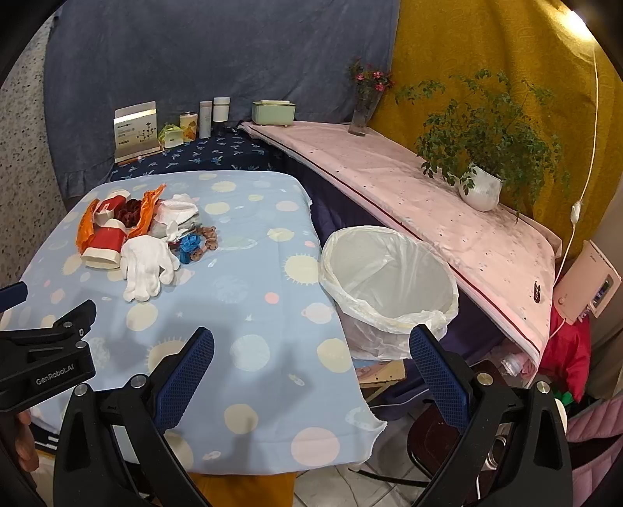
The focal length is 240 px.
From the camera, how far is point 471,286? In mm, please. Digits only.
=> 384
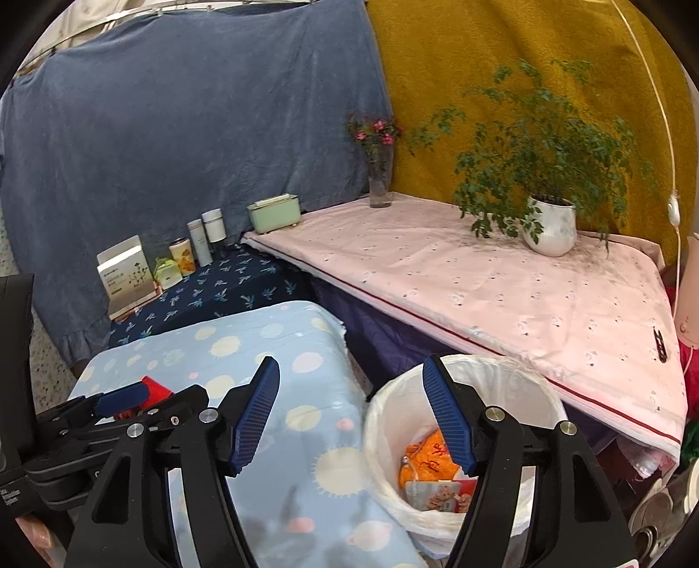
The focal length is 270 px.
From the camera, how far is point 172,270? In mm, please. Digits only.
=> 856
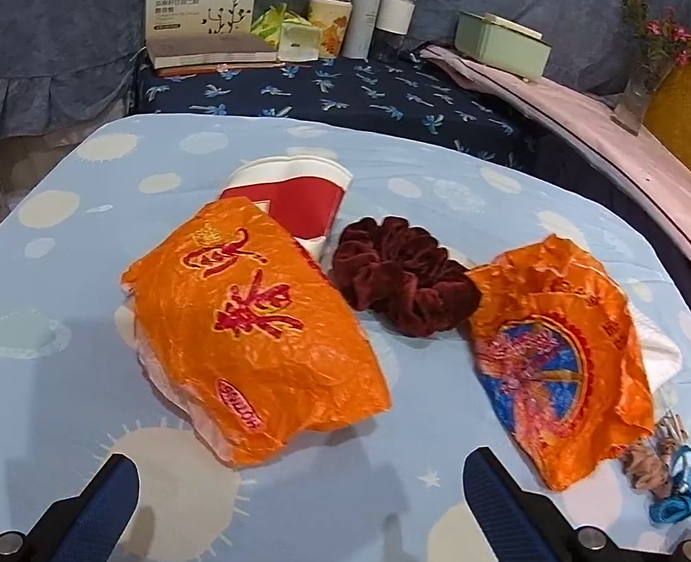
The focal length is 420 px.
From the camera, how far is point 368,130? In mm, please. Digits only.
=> 581
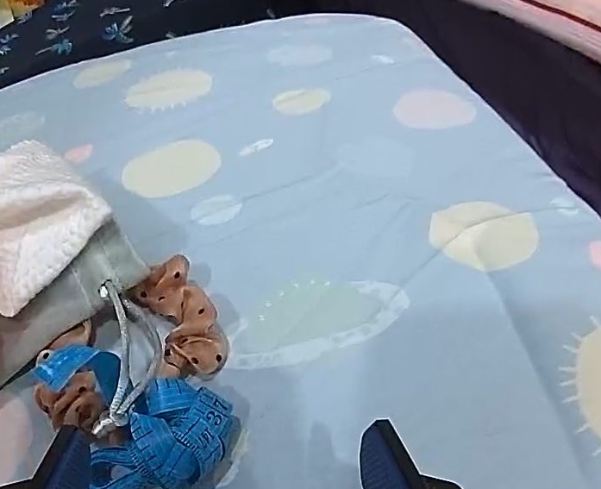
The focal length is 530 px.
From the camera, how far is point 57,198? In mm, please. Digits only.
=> 176
